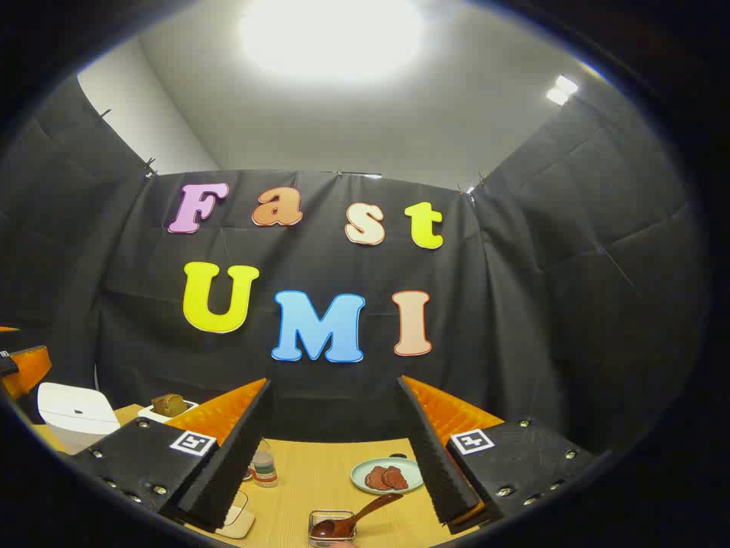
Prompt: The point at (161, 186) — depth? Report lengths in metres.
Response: around 0.88 metres

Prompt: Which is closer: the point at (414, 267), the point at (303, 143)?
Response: the point at (414, 267)

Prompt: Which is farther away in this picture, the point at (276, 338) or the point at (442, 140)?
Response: the point at (442, 140)

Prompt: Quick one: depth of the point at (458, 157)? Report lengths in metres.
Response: around 2.10 metres

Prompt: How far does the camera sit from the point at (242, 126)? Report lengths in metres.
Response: around 1.78 metres

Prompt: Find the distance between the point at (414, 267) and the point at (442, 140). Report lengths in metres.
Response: around 1.73 metres

